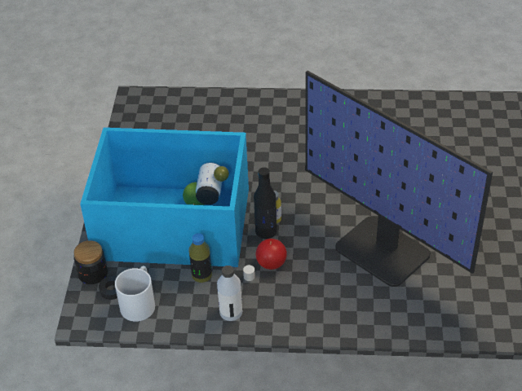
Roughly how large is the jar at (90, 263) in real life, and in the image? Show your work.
Actual size ≈ 11.5 cm
Edges: (85, 241), (95, 283)
Size in the image = √((95 − 85)² + (283 − 241)²) = 43 px
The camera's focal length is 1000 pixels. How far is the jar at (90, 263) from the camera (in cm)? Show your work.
Distance = focal length × actual size / size in the image = 1000 × 11.5 / 43 = 267.4 cm
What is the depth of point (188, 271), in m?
2.69
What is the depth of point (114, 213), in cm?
259.2
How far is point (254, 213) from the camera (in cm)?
284.1
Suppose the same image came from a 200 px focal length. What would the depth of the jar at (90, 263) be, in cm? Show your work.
Distance = focal length × actual size / size in the image = 200 × 11.5 / 43 = 53.5 cm
